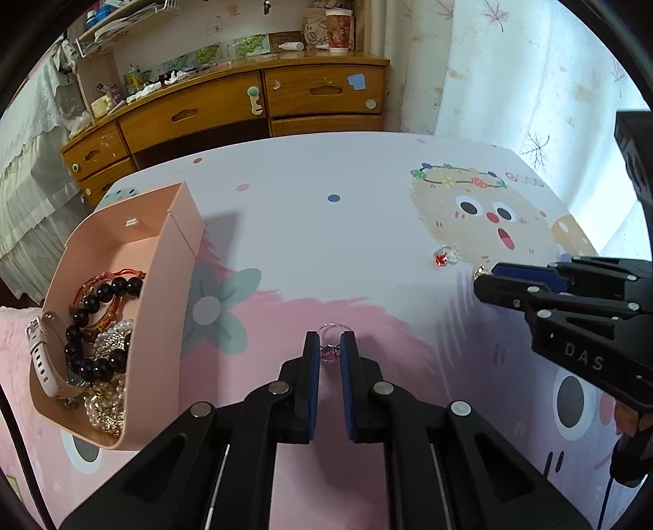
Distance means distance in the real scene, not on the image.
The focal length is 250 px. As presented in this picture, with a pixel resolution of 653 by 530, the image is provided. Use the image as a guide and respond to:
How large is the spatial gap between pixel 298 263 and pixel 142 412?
0.437ft

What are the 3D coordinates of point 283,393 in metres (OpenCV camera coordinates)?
(-0.013, 0.036, 0.071)

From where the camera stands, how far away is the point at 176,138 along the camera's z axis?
0.592 m

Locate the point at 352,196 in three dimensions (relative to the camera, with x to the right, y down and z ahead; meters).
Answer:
(0.023, -0.069, 0.210)

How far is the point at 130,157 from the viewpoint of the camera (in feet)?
1.941

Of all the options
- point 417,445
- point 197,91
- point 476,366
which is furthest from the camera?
point 197,91

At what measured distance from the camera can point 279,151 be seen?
0.263 metres

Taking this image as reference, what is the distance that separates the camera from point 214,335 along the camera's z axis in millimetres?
141

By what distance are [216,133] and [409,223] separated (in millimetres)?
702

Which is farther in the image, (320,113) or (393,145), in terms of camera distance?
(320,113)

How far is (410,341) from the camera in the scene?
0.137 metres

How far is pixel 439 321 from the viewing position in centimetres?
14.3

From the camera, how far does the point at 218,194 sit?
0.221m

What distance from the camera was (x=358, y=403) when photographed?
2.71 inches

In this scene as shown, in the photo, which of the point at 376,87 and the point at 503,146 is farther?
the point at 376,87

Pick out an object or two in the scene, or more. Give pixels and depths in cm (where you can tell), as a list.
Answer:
- black bead bracelet (88, 335)
- pink-stone ring (329, 354)
- pale watch strap (41, 359)
- open pink box (163, 294): 12.4 cm
- patterned tablecloth (327, 228): 18.9 cm

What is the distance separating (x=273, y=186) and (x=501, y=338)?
0.741ft

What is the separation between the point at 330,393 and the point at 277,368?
1.26 inches
